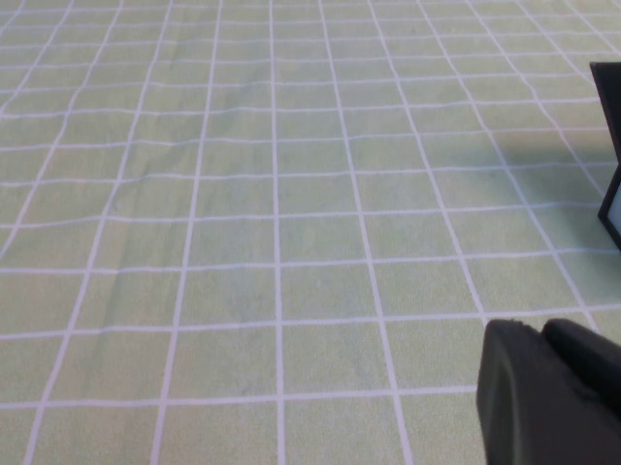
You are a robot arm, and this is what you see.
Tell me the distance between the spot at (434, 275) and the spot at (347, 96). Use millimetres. 206 mm
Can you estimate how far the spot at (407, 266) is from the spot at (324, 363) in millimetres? 78 mm
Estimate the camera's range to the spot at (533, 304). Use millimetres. 293 mm
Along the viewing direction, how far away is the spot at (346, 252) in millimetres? 328 mm
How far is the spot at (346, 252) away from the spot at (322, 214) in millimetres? 37 mm
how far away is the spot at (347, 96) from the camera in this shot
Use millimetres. 465 mm
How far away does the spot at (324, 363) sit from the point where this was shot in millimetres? 272 mm
